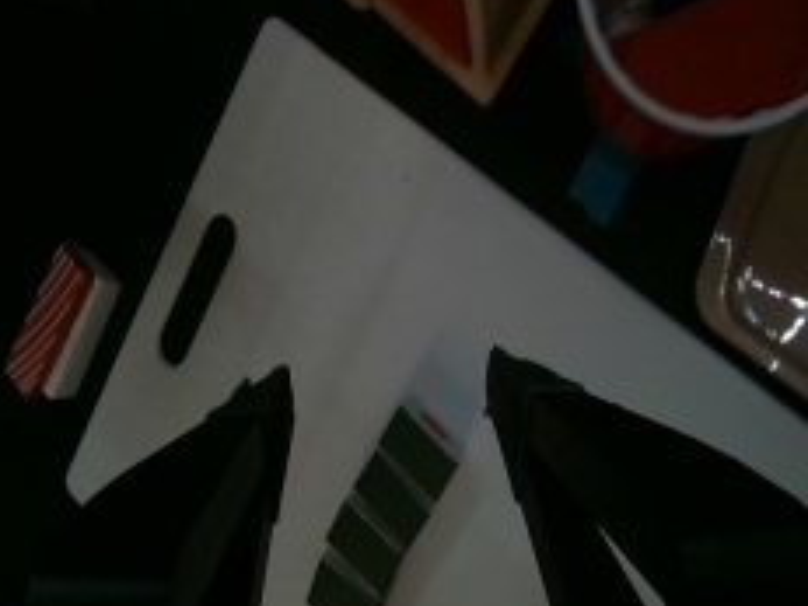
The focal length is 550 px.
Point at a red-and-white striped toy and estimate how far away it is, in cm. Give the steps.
Location: (61, 320)
Edges: (28, 311), (95, 341)
Size in the image = √((95 - 28)² + (341 - 311)²) = 73 px
True size ≈ 4.7 cm
Distance from the camera = focal length × true size / size in the image = 550 × 4.7 / 73 = 35.4 cm
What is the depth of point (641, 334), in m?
0.291
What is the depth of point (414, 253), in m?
0.331
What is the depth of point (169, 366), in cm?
37.1
